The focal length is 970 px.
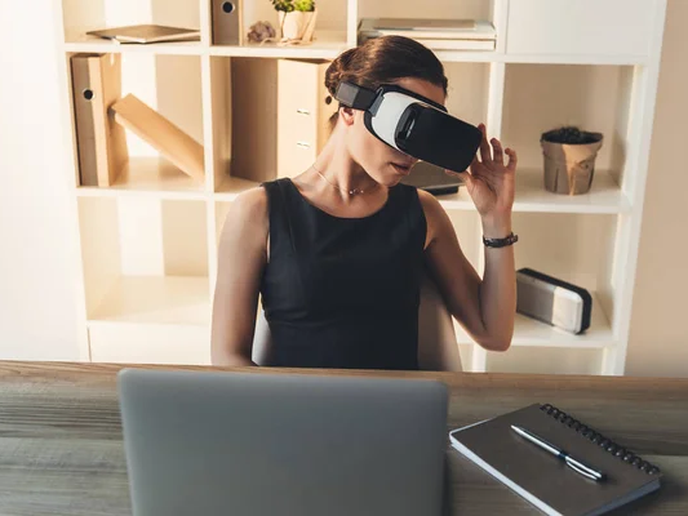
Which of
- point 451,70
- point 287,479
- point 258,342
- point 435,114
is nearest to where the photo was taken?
point 287,479

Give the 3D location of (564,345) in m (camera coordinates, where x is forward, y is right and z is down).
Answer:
(2.52, 0.57, 0.23)

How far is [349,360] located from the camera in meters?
1.74

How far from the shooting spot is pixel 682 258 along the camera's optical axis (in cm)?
290

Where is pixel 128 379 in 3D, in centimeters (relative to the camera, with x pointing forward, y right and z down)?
(95, -21, 12)

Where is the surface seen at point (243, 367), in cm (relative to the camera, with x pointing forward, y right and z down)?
(157, -16, 18)

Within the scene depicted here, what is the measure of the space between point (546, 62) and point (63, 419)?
4.88 ft

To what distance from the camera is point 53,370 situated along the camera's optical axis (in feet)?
4.86

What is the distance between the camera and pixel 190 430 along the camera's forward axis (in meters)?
0.96

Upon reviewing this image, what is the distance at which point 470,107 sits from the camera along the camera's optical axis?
2739 millimetres

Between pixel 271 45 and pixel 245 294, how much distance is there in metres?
0.92

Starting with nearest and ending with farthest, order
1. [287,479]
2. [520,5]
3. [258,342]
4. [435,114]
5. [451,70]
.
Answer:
1. [287,479]
2. [435,114]
3. [258,342]
4. [520,5]
5. [451,70]

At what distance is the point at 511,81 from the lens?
2.70 meters

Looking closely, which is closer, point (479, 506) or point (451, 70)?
point (479, 506)

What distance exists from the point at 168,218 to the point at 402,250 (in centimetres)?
134

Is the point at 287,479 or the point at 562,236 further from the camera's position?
the point at 562,236

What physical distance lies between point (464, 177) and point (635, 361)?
1.55 metres

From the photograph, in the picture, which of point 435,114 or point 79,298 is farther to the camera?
point 79,298

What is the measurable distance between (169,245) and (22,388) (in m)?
1.51

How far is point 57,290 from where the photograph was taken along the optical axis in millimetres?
3024

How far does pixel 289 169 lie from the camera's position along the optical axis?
8.15 ft

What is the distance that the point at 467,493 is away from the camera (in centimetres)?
115

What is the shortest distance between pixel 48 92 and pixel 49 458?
178cm
